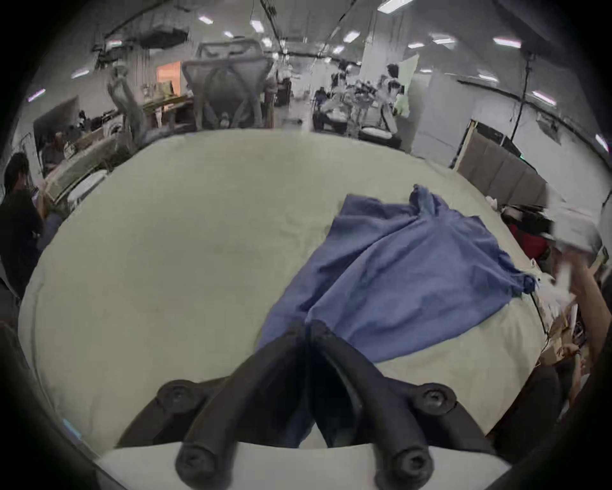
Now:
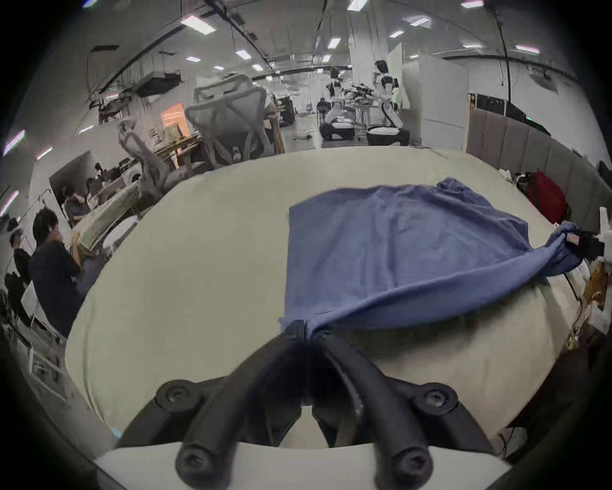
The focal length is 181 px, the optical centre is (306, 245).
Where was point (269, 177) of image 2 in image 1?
[256, 149]
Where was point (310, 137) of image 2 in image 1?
[301, 122]
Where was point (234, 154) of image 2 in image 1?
[222, 120]
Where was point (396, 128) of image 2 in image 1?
[389, 133]
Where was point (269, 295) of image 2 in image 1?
[241, 281]
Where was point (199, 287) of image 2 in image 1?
[158, 260]
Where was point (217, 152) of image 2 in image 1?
[205, 115]
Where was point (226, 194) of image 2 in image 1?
[205, 159]
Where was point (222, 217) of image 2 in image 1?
[197, 182]
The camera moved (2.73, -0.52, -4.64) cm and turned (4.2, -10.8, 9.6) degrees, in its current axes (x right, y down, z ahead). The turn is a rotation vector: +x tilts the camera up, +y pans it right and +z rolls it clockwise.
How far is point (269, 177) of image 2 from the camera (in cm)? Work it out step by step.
Same point in image 1: (256, 149)
Lens distortion: too large to triangulate
Depth by eye ≈ 65.7 cm
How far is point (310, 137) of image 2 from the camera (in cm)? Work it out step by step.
Same point in image 1: (301, 122)
Lens distortion: too large to triangulate
Depth by eye ≈ 376.4 cm
